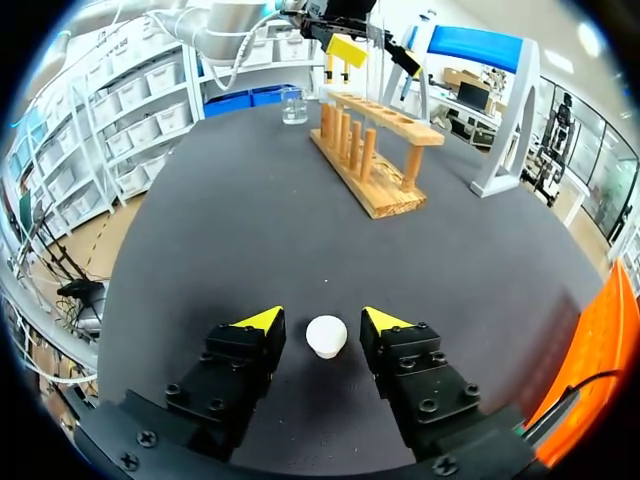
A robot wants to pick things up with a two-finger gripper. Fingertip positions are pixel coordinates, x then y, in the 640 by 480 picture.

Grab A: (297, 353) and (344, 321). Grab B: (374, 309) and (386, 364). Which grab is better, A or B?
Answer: A

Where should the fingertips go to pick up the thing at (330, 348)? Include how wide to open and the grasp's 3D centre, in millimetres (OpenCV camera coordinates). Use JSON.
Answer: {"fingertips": [[292, 340], [361, 342]], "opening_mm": 41, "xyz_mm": [2, 65, 113]}

